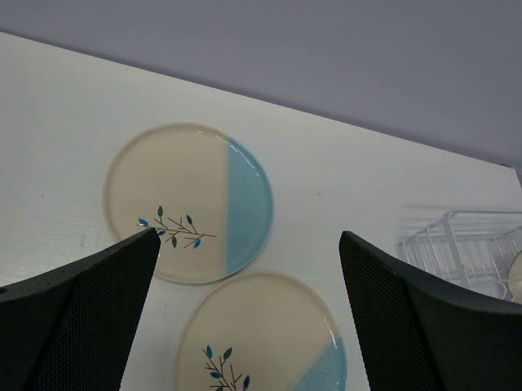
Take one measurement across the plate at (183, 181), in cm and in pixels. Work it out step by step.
Physical span ≈ 21.1 cm
Edges: (125, 146), (254, 257)
Apparent span = √((254 - 125)² + (257 - 146)²) = 170 px
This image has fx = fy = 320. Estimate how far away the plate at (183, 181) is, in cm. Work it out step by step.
Distance = focal length · physical span / apparent span = 320 · 21.1 / 170 = 39.7 cm
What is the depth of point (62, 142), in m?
0.367
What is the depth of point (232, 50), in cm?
41.9
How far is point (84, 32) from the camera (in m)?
0.387
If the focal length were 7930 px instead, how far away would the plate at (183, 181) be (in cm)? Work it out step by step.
Distance = focal length · physical span / apparent span = 7930 · 21.1 / 170 = 984.3 cm
